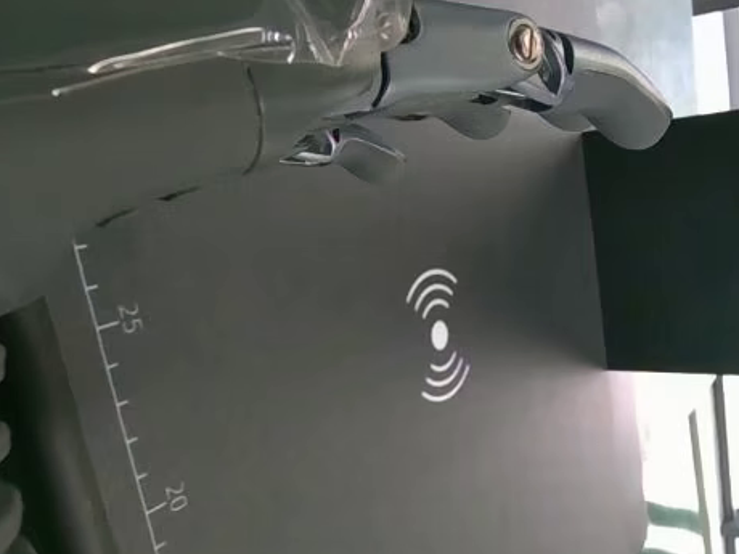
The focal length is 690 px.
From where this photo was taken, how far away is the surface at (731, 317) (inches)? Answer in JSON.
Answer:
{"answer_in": 14.1}
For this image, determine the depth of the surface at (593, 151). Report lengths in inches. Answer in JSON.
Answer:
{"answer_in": 15.4}
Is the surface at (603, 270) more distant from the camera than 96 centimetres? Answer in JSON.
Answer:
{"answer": false}
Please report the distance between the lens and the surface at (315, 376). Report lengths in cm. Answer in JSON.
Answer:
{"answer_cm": 23.4}
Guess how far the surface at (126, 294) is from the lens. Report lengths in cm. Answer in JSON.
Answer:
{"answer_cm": 18.6}
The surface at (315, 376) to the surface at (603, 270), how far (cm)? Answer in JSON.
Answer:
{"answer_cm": 23.4}
